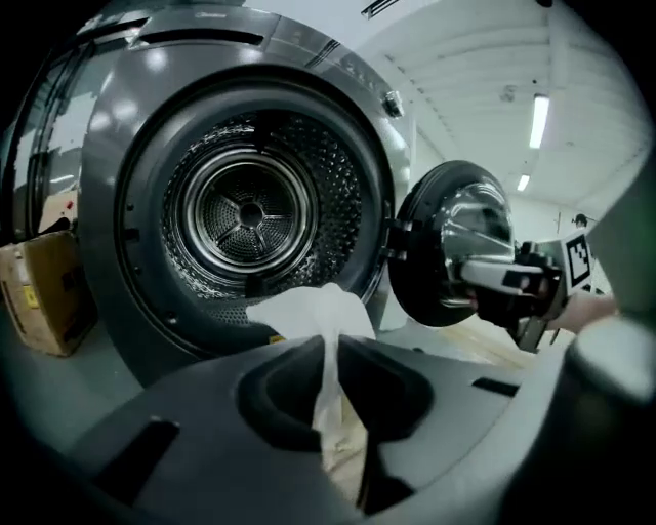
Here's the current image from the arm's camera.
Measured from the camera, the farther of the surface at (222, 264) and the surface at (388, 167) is the surface at (222, 264).
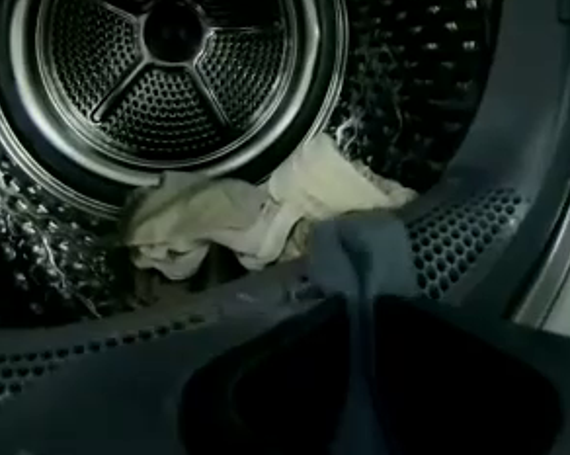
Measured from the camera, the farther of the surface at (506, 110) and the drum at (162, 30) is the drum at (162, 30).
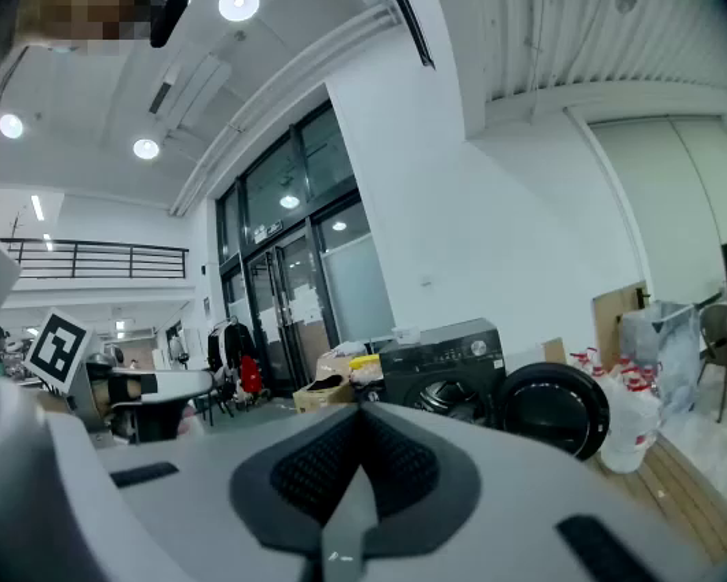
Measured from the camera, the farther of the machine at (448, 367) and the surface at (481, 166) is the surface at (481, 166).
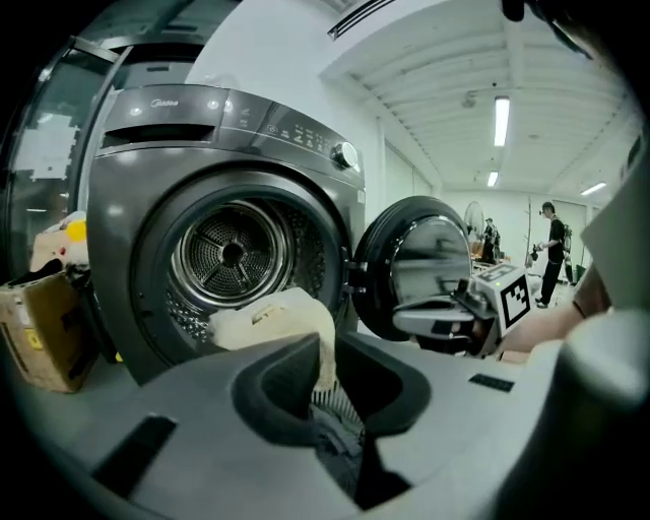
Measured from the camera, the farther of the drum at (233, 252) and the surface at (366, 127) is the surface at (366, 127).
